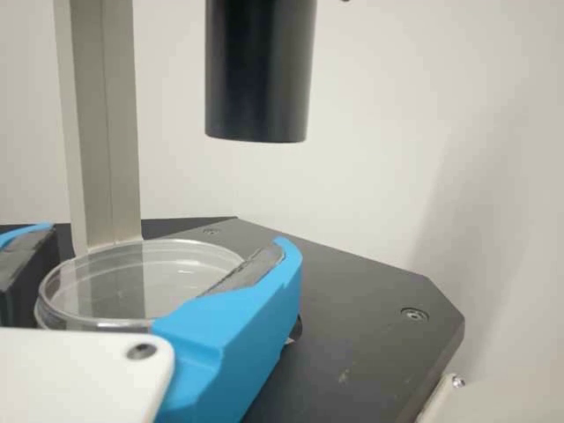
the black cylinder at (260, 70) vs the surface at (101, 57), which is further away surface at (101, 57)
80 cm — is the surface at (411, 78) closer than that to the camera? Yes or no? Yes
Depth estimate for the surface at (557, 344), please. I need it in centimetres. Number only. 25.6
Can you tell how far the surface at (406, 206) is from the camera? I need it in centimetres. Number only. 33.6
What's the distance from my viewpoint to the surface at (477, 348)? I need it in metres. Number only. 0.290
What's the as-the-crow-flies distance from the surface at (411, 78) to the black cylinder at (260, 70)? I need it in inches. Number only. 8.3
